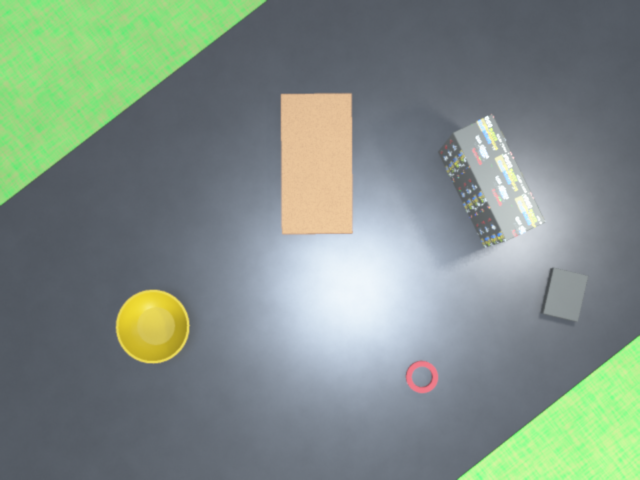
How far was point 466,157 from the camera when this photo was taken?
158.6cm

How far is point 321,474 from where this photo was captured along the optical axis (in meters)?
1.774

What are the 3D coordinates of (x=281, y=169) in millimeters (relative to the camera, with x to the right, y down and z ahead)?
(-58, -107, 1768)

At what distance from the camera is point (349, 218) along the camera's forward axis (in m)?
1.763

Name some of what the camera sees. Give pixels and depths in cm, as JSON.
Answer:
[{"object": "bowl", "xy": [152, 326], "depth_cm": 178.2}]

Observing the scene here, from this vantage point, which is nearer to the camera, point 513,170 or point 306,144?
point 513,170

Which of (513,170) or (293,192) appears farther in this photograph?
(293,192)

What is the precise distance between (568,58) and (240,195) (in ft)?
1.803

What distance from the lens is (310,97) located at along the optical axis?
1.772m

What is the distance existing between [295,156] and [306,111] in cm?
7.1

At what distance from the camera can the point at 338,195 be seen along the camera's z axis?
1765 millimetres

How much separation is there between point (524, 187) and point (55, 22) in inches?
57.19

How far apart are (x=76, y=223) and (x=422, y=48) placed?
1.963ft

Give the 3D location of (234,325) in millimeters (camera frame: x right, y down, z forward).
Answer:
(-131, 131, 1786)

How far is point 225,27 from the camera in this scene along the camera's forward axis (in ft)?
8.720

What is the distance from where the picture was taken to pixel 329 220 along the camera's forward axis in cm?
176.3

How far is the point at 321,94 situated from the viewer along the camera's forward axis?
1773 mm
